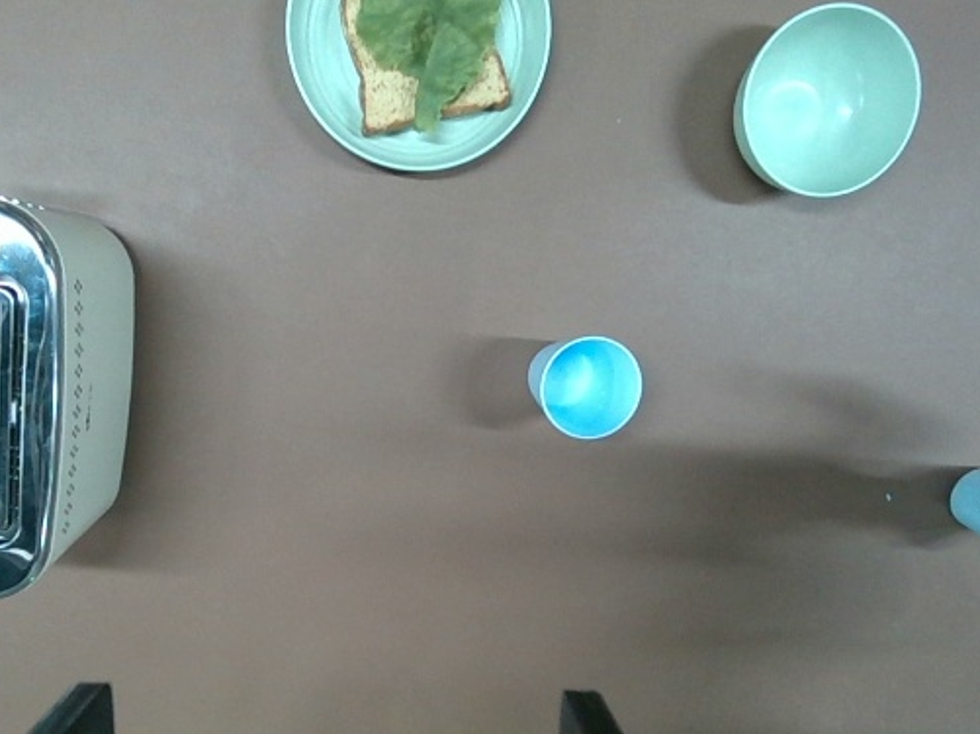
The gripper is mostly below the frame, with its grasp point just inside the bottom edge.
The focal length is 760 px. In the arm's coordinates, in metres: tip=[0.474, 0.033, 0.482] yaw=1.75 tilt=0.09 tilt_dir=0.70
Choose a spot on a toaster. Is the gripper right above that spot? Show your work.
Toaster: pixel (12, 290)
Going straight down, the gripper lands at: (347, 422)
Offset right in the image ≈ -0.191 m
Offset up in the image ≈ 0.108 m
Image right, in the arm's axes = (cos(yaw), sin(yaw)) = (cos(1.75), sin(1.75)) = (-0.178, 0.984)
Image up, in the arm's axes = (-sin(yaw), cos(yaw)) = (-0.984, -0.178)
Move = offset right · image right + offset up · image up = -0.191 · (-0.178, 0.984) + 0.108 · (-0.984, -0.178) = (-0.072, -0.207) m
New position = tip + move = (0.474, 0.033) + (-0.072, -0.207) = (0.402, -0.174) m
Length of the move = √((-0.072)² + (-0.207)²) = 0.219 m
Lined up (within 0.02 m)? 0.219 ≥ 0.02, so no
